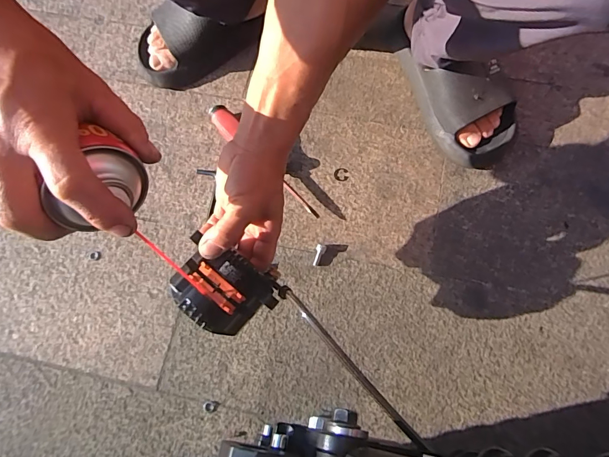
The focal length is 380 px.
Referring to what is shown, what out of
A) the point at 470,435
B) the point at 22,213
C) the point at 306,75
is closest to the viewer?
the point at 22,213

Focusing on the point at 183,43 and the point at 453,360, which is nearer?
the point at 453,360

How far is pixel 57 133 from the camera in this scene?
21.5 cm

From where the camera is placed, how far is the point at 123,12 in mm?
627

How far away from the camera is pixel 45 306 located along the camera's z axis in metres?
0.509

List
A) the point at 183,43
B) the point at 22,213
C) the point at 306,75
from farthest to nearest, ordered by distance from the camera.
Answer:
the point at 183,43, the point at 306,75, the point at 22,213

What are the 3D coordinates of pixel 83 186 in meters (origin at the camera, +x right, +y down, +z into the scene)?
(-0.118, -0.022, 0.212)

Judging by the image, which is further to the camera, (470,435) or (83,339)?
(83,339)

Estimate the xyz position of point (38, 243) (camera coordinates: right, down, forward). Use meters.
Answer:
(-0.353, 0.020, 0.532)

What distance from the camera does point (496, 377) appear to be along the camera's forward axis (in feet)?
1.456

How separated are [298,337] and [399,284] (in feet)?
0.467

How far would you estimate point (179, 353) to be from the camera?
481 millimetres

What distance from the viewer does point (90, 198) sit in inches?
8.46

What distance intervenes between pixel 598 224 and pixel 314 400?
0.422 m

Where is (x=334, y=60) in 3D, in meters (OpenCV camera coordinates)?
(0.026, -0.141, 0.324)

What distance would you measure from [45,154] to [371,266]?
36.9 centimetres

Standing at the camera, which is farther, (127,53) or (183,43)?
(127,53)

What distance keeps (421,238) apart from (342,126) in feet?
0.632

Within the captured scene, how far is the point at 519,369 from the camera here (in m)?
0.444

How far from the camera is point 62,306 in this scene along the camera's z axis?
0.508 metres

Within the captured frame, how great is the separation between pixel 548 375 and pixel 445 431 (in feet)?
0.456

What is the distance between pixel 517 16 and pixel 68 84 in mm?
294

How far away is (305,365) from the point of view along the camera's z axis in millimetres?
465
